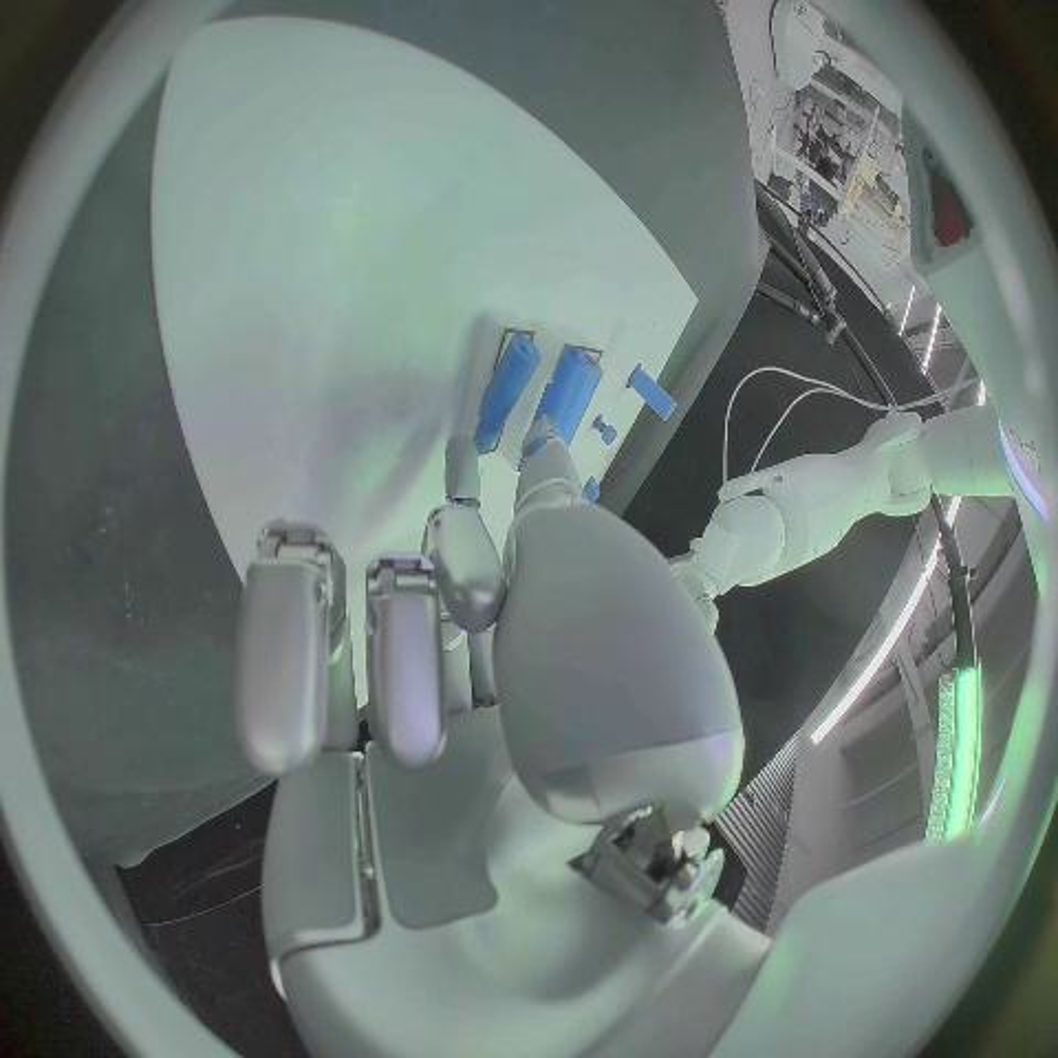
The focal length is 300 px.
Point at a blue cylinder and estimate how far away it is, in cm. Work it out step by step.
Position in the image: (574, 380)
Edges: (549, 385), (587, 403)
Apparent size = sqrt((587 - 549)^2 + (403 - 385)^2) = 42 px
Physical size: about 2.1 cm
Depth = focal length * physical size / apparent size = 300 * 2.1 / 42 = 15.0 cm
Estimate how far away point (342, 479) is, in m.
0.11
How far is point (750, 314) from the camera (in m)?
0.50
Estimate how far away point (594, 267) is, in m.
0.13
